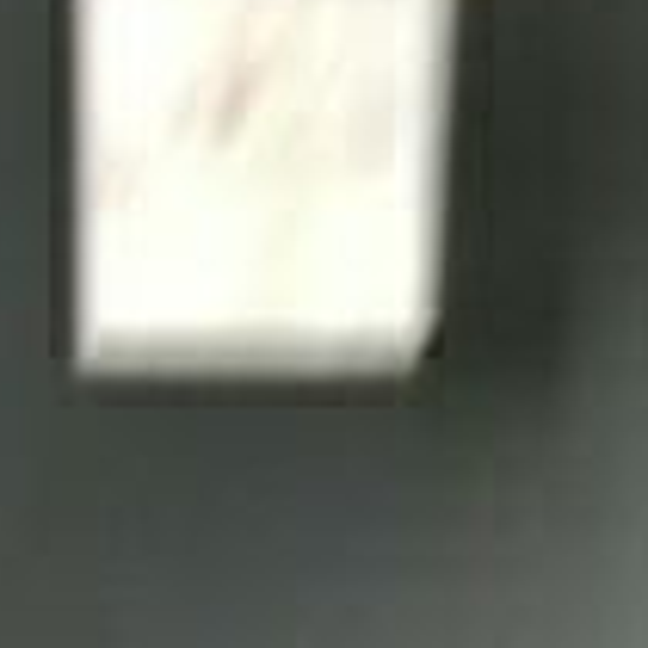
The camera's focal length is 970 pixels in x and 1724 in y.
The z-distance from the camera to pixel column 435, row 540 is 4.8 inches.
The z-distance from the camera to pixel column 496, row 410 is 4.7 inches.
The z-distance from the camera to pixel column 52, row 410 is 4.6 inches.
